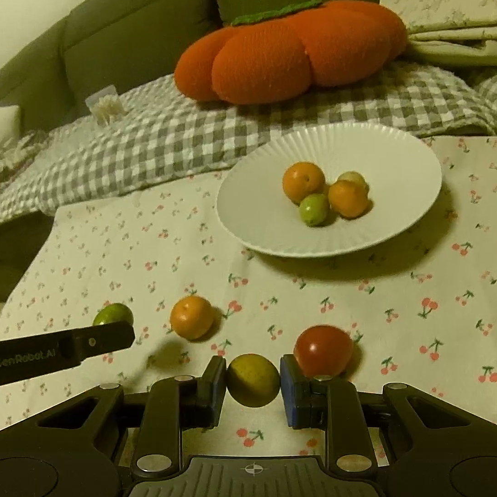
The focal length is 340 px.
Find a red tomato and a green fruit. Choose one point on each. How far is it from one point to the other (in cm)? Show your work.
Red tomato: pixel (324, 350), depth ≈ 20.0 cm
Green fruit: pixel (253, 379), depth ≈ 12.4 cm
Offset across the image ≈ 4.2 cm
Depth offset = 20.0 - 12.4 = 7.6 cm
Distance = √(offset across the image² + depth offset²) = √(4.2² + 7.6²) = 8.7 cm
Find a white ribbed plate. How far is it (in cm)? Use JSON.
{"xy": [403, 172], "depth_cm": 29.2}
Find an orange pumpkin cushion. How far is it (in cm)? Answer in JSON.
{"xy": [339, 43], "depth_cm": 32.5}
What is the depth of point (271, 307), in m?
0.270
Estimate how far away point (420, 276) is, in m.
0.241
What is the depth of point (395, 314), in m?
0.228
